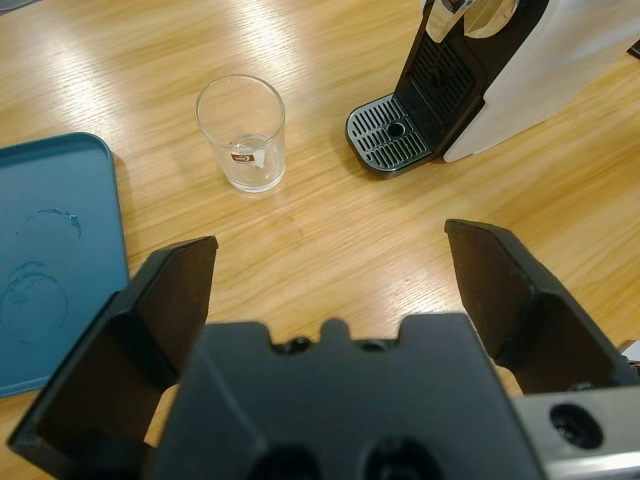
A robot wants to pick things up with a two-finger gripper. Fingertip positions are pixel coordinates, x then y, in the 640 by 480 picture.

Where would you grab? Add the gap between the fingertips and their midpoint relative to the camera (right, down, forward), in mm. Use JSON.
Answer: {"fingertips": [[195, 146], [288, 112]], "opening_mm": 90, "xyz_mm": [-75, -117, 268]}

